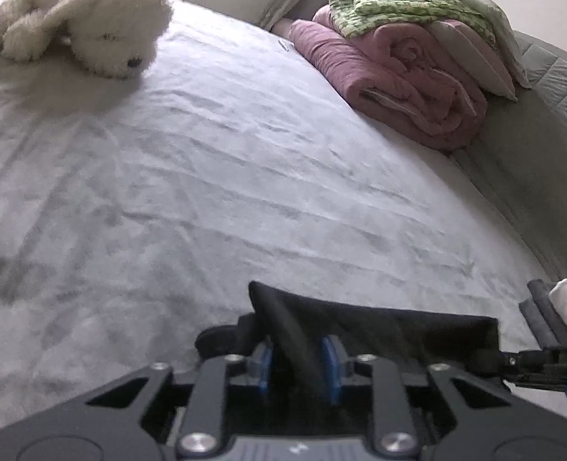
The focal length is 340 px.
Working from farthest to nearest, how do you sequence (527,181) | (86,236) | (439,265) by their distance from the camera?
(527,181), (439,265), (86,236)

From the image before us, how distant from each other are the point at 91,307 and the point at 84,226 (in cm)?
5.7

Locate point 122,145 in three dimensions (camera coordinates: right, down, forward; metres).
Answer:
(-0.133, -0.072, 0.254)

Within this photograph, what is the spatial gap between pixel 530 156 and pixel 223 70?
35.56 inches

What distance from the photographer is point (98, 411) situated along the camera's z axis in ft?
0.202

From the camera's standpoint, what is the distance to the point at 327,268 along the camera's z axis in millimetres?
273

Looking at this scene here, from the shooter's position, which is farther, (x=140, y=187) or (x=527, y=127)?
(x=527, y=127)

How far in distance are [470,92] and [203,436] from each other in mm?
1151

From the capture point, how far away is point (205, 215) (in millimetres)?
243

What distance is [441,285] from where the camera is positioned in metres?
0.359

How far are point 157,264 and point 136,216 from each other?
0.135 feet

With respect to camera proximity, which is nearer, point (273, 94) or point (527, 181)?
point (273, 94)

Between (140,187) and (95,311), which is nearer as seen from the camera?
(95,311)

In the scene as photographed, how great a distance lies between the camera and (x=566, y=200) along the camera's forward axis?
70.3cm

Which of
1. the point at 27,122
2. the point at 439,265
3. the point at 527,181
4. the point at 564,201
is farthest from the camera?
the point at 527,181

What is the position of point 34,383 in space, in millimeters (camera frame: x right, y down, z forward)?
(-107, 61, 105)

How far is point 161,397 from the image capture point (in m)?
0.077

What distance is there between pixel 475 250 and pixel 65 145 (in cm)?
58.2

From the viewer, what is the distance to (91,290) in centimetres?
15.4

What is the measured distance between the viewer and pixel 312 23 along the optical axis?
1.097 m

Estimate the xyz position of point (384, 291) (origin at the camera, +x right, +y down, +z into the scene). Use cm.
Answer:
(9.0, 5.4, 29.0)

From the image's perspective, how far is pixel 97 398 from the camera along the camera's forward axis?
71 millimetres

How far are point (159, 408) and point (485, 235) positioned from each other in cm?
69.3
